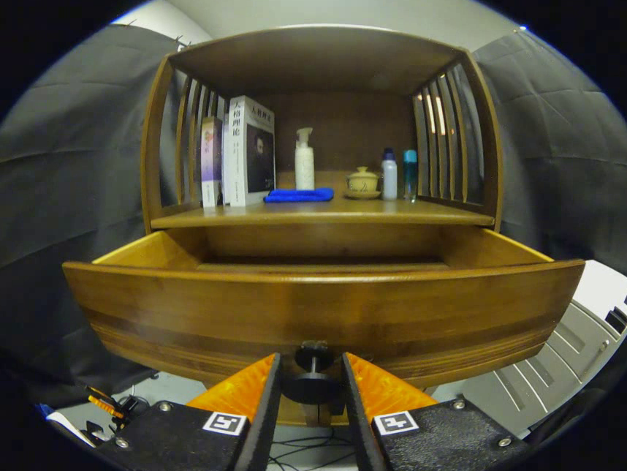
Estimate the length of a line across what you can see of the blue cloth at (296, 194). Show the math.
Real size ≈ 14.6 cm
Edge pixels: (266, 196), (333, 193)
Size in pixels = √((333 - 266)² + (196 - 193)²) = 67 px
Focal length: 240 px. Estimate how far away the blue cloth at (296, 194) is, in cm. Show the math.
Distance from the camera = focal length · real size / size in pixels = 240 · 14.6 / 67 = 52.3 cm
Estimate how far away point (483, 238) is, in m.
0.286
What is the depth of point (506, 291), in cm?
12.7
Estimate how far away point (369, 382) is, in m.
0.100
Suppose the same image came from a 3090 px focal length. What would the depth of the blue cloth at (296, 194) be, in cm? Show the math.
Distance from the camera = focal length · real size / size in pixels = 3090 · 14.6 / 67 = 673.3 cm
